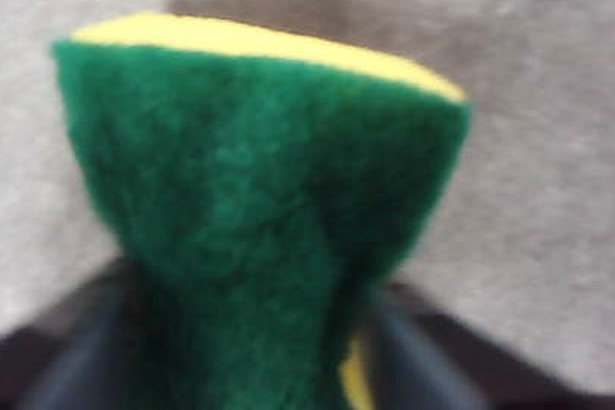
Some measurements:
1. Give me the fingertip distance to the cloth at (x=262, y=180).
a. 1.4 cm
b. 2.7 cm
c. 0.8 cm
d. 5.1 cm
b. 2.7 cm
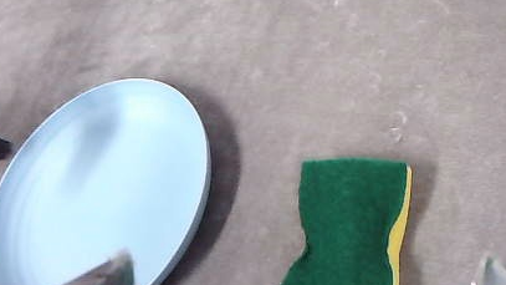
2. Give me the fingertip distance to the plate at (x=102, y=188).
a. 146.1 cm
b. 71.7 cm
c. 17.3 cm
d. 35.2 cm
d. 35.2 cm
